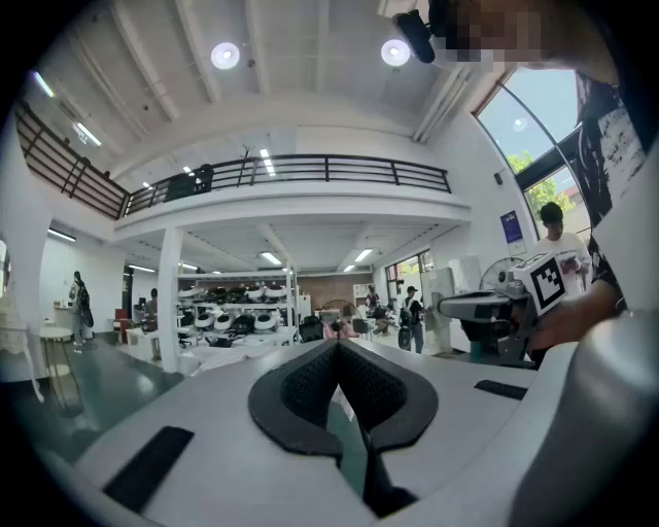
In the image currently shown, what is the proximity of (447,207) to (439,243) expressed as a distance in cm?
129.8

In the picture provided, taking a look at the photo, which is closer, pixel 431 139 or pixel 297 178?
pixel 297 178

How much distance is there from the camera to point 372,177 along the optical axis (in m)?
2.717

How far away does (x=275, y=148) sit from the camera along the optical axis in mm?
4759

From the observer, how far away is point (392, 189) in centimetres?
229.9

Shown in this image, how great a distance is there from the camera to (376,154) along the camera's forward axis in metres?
2.994

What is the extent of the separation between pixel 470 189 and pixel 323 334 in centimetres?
421.3

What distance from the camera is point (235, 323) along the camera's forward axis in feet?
6.299

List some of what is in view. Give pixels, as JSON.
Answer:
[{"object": "small blue sign", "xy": [511, 225]}]

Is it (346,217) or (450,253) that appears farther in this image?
(450,253)

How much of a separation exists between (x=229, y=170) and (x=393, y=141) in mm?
3788

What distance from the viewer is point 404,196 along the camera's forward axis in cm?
230.4

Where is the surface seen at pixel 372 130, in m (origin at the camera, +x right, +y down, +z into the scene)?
(0.940, -3.292, 3.130)

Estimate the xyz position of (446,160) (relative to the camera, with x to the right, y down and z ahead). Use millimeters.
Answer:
(2653, -2432, 2825)

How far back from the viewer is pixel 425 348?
3256 mm

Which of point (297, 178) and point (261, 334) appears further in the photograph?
point (297, 178)

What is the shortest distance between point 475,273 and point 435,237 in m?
1.474

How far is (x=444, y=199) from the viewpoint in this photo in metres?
2.412
